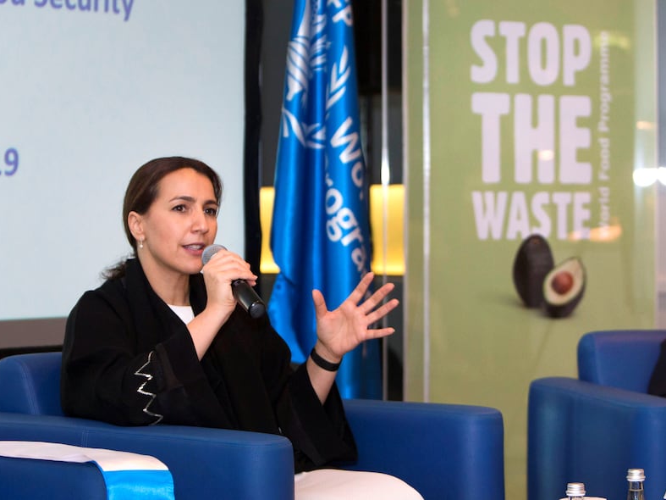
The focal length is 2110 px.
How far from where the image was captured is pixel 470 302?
8.45m

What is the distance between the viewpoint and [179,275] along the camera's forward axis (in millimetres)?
4980

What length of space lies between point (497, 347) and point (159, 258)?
3811mm

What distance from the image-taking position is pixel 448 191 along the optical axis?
8399mm

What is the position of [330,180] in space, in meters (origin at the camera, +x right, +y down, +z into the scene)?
(-0.01, -0.26, 7.80)

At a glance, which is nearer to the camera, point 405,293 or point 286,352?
point 286,352

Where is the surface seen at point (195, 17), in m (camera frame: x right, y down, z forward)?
(-0.50, -0.85, 7.68)

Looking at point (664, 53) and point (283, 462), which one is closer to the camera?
point (283, 462)

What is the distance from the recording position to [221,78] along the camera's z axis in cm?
782

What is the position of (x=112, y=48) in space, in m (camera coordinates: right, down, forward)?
(-0.76, -0.69, 7.26)

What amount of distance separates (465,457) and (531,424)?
1510 millimetres

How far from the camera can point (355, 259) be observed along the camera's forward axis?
25.6 ft

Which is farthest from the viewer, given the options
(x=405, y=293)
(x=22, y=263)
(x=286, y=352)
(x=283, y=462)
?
(x=405, y=293)

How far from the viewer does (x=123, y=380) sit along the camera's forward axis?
428 centimetres

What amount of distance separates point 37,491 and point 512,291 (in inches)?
205

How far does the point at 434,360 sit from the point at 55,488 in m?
5.14

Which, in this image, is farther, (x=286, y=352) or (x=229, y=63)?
(x=229, y=63)

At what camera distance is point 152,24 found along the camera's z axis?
294 inches

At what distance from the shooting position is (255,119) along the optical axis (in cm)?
797

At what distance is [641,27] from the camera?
28.5ft

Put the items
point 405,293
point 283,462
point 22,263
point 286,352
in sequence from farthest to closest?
point 405,293 → point 22,263 → point 286,352 → point 283,462

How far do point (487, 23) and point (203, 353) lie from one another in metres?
4.16

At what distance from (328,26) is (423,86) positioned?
1.93ft
